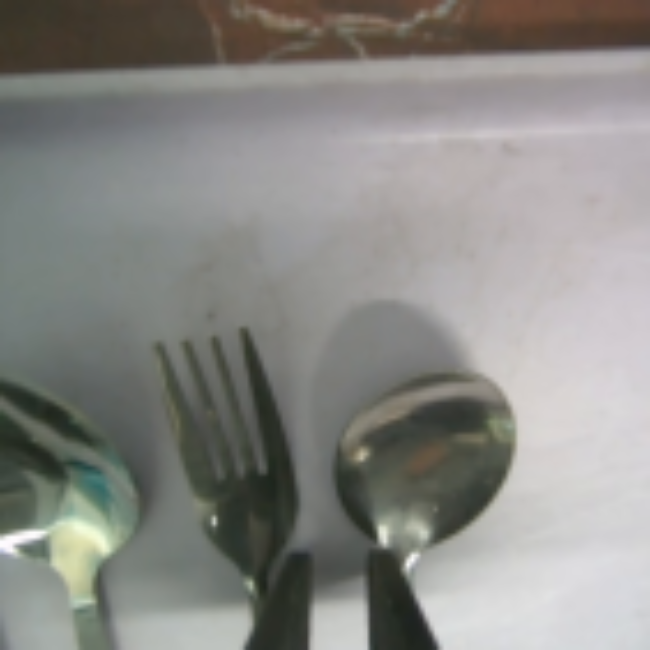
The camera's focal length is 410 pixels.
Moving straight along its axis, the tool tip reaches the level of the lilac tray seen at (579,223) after two centimetres.
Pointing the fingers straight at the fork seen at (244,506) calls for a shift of two centimetres left and two centimetres up.
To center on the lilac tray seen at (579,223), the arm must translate right.
